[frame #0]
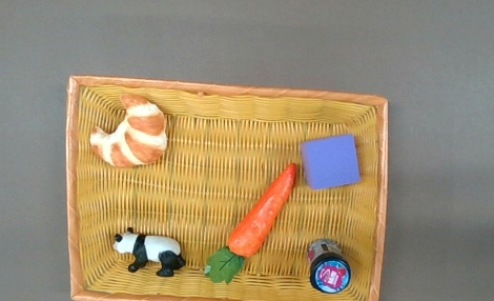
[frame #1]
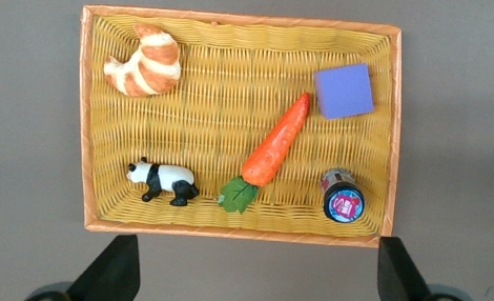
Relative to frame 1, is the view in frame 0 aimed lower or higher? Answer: Higher.
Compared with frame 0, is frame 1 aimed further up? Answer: No.
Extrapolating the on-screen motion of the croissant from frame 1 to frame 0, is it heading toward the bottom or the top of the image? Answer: The bottom.
